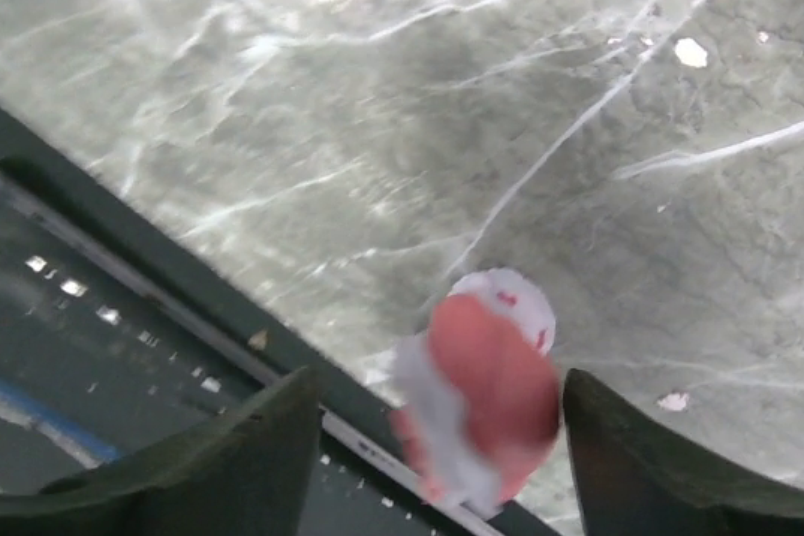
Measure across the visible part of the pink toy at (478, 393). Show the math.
Real size ≈ 3.6 cm
Opposite edges: (402, 393), (559, 393)
Size in pixels = 559 − 402 = 157 px
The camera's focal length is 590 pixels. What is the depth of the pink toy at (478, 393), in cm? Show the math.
Distance = focal length × real size ÷ size in pixels = 590 × 3.6 ÷ 157 = 13.5 cm
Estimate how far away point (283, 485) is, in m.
0.120
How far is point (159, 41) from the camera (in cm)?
14.0
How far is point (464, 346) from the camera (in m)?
0.130
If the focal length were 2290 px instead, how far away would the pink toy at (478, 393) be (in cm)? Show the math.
Distance = focal length × real size ÷ size in pixels = 2290 × 3.6 ÷ 157 = 52.5 cm
